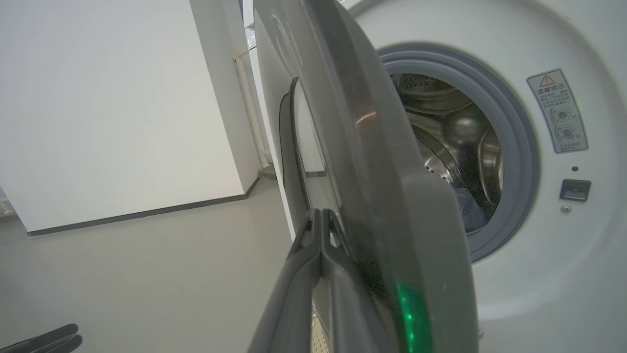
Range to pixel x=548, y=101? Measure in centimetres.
20.4
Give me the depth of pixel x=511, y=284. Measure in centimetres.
27.7
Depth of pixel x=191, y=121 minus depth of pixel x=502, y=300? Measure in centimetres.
105.1
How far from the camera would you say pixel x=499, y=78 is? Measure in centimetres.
22.3
